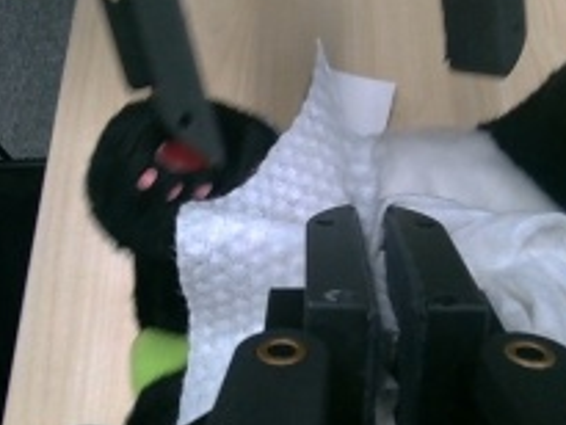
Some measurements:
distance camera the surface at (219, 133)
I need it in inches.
5.4
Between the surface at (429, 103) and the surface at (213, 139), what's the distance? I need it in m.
0.158
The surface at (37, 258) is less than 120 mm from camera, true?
nope
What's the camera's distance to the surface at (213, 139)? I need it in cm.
13.4
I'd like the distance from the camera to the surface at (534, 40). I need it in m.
0.276
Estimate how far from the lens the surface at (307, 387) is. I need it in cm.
6.3
